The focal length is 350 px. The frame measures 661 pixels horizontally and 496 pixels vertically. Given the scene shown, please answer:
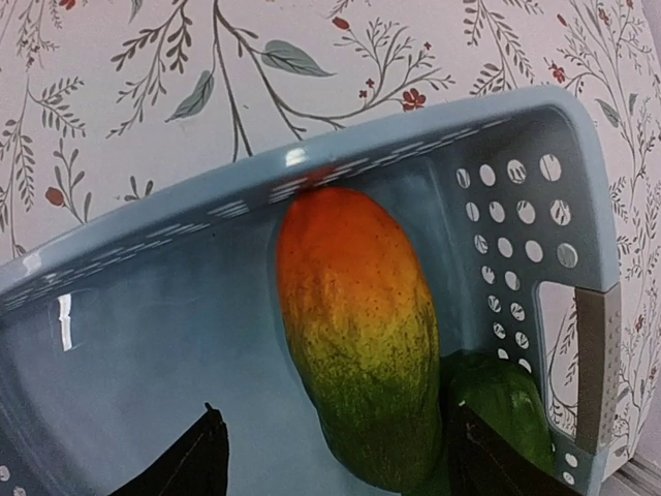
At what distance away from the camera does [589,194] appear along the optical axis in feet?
0.270

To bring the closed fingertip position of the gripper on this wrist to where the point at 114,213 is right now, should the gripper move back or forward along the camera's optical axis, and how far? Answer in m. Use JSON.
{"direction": "back", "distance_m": 0.038}

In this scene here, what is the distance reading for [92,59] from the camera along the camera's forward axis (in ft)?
0.389

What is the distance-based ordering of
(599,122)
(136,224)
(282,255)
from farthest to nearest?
(599,122)
(282,255)
(136,224)

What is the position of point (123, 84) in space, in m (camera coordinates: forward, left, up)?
(0.124, 0.091, 0.070)

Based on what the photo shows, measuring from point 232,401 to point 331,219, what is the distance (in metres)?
0.100

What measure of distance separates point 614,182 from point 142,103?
0.949ft

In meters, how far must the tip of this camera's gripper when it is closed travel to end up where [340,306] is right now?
0.036

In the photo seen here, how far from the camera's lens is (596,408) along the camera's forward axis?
0.322ft

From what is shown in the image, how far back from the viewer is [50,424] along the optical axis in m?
0.126

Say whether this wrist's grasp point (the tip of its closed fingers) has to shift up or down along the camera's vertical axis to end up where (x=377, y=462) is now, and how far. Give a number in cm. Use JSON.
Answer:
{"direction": "down", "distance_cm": 2.3}

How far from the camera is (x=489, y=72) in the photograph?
161mm

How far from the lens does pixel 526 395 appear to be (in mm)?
124

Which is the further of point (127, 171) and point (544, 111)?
point (127, 171)

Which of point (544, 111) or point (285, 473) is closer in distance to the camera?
point (544, 111)

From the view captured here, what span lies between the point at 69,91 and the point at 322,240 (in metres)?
0.135

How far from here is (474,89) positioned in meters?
0.159

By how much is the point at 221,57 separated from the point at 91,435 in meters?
0.192

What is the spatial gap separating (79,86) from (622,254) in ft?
1.148

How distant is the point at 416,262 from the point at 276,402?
9.4cm

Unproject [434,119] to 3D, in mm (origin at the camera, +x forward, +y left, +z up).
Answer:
(67, -21, 26)

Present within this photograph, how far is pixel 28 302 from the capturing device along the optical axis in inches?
4.65

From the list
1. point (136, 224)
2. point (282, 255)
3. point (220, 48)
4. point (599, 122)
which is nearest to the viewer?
point (136, 224)

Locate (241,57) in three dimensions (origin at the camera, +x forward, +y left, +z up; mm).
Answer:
(134, 39, 81)

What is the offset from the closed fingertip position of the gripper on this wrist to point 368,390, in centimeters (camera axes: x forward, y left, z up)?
(0.6, -0.9, 0.9)

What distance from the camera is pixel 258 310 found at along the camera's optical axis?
0.474 ft

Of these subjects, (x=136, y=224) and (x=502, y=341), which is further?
(x=502, y=341)
